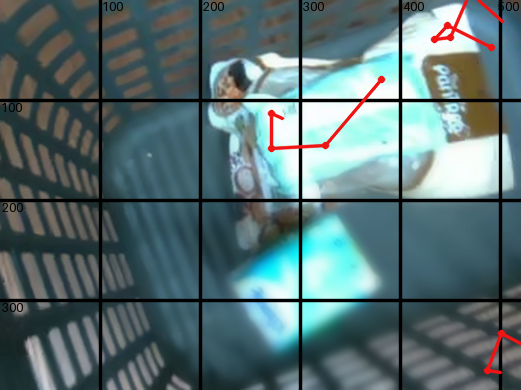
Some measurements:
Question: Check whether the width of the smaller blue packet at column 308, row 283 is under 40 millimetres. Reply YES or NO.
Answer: NO

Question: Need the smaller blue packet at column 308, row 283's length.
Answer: 75 millimetres

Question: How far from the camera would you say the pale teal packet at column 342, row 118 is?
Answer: 342 millimetres

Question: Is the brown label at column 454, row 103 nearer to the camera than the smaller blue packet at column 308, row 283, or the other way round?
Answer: The smaller blue packet

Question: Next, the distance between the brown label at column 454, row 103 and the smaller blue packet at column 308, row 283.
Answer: 203 millimetres

